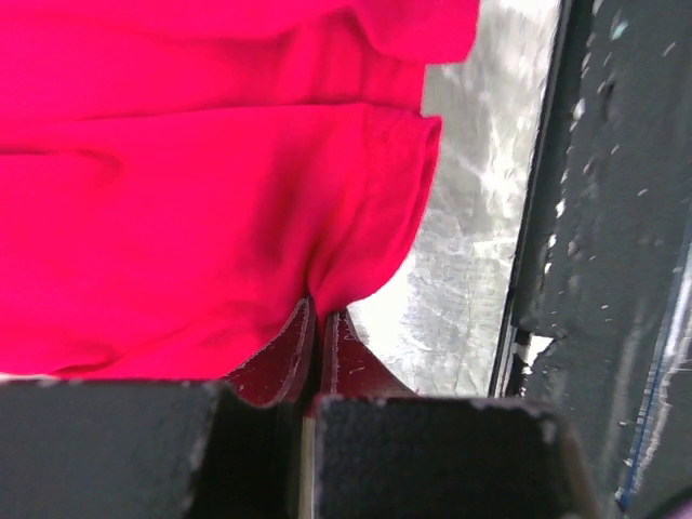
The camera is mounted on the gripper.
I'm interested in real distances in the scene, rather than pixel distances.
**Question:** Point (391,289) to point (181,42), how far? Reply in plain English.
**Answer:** Around 11.5 cm, point to point.

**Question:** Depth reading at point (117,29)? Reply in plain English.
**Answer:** Around 13.6 cm.

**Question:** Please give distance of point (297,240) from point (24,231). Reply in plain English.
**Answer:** My estimate is 9.2 cm.

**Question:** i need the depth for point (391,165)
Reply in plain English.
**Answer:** Roughly 14.6 cm.

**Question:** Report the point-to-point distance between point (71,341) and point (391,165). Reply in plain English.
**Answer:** About 12.9 cm.

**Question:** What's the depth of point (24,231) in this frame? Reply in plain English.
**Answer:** Estimated at 14.1 cm.

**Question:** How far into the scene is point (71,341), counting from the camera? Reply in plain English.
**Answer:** It's roughly 14.9 cm from the lens.

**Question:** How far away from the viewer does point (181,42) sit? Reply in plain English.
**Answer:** Around 13.8 cm.

